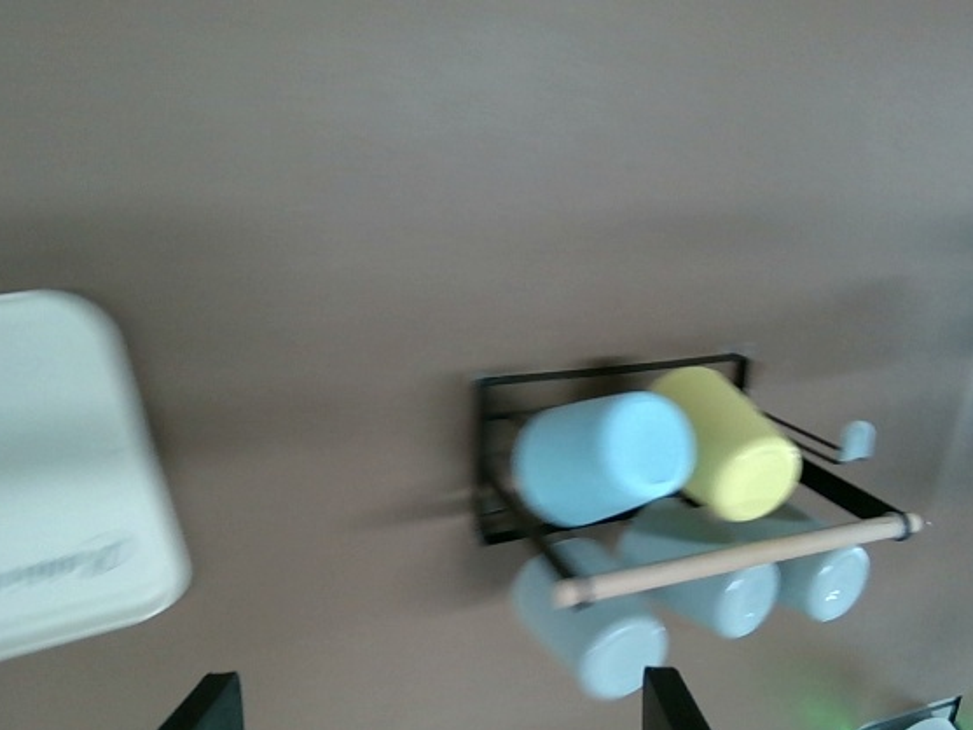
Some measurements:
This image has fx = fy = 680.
Would the tool's pointing direction hit within 3 cm of the light blue cup at pixel (598, 458)?
no
What is the projected distance from the fingertips to the rack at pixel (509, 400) along the approach direction? Measure in cm. Roughly is fine.
33 cm ahead.
Determine the axial distance between the fingertips and the light blue cup at pixel (598, 458). Measure in cm. Roughly is fine.
That'd be 19 cm.
From the camera's perspective on the wrist, up or down to point at the rack?
In the picture, up.
For alignment with the rack, is a rightward move of the end effector required?
yes
